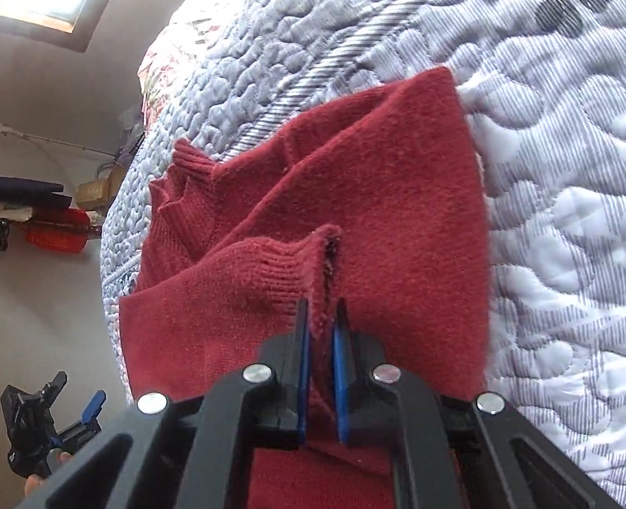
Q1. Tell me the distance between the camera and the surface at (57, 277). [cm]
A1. 181.7

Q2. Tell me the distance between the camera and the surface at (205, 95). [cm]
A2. 24.6

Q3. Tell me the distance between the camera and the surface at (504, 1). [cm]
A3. 9.0

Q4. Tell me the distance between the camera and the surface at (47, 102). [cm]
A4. 156.7

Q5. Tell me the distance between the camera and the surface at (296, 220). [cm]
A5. 17.3

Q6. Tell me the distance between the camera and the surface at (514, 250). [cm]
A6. 11.4

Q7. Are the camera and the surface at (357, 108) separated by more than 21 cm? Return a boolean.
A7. false

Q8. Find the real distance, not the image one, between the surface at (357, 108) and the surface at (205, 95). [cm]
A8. 16.1

